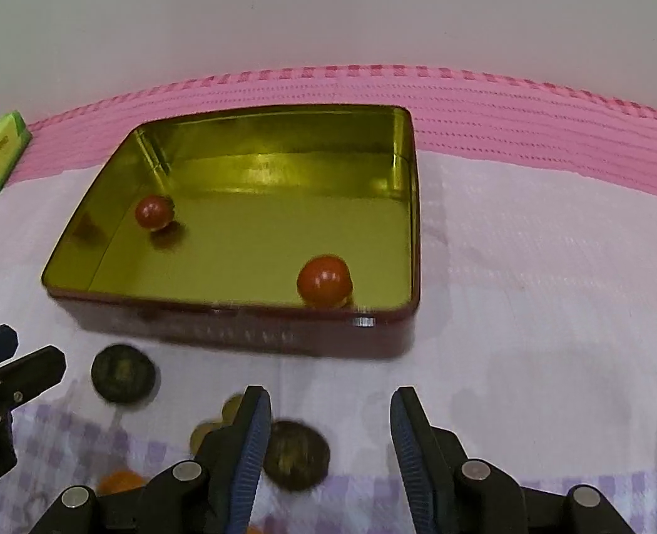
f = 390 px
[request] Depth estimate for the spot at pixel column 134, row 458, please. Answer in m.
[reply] 0.182 m.
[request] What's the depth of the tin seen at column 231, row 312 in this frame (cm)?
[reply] 18.0 cm.
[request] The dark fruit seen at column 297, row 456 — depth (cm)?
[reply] 16.0 cm.
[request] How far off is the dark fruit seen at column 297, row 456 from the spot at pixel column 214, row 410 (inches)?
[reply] 2.4 in.
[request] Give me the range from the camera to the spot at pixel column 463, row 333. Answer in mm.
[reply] 211 mm.
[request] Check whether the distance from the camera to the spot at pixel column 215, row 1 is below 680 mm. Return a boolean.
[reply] True
